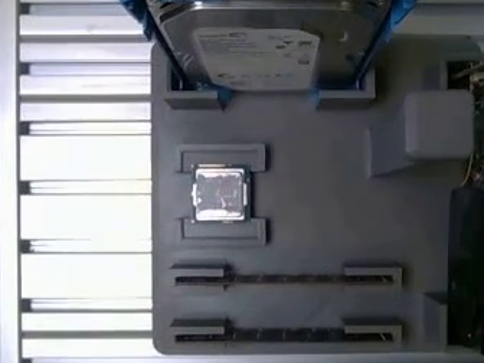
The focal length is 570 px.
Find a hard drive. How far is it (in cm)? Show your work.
Position in the image: (257, 26)
Edges: (136, 17), (397, 25)
Apparent span = √((397 - 136)² + (25 - 17)²) = 261 px
Real span ≈ 11.2 cm
Depth = focal length · real span / apparent span = 570 · 11.2 / 261 = 24.5 cm
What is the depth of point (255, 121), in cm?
37.0
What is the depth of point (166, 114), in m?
0.370
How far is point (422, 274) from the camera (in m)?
0.372
